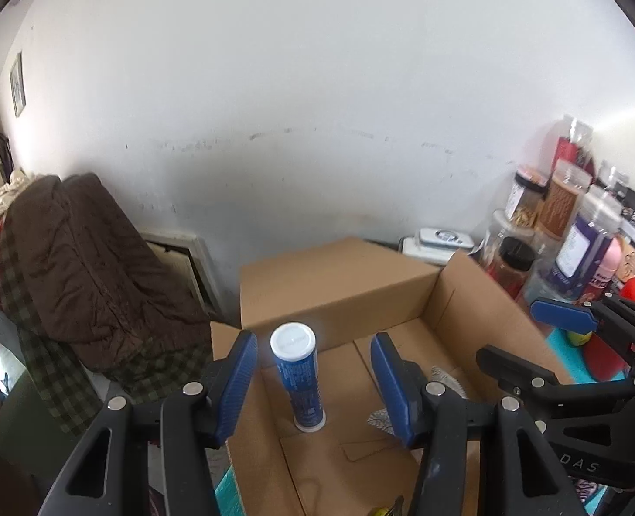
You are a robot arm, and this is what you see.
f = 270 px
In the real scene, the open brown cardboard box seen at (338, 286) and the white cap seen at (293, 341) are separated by 14.0 centimetres, point to point.
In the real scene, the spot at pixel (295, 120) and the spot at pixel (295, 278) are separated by 27.6 centimetres, point to point.
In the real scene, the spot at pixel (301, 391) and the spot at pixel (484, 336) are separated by 20.2 centimetres, point to point.
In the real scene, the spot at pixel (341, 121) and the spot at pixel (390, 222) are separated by 20.4 centimetres, point to point.
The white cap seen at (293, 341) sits 15.9 centimetres from the camera.
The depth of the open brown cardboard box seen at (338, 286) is 29.3 centimetres.
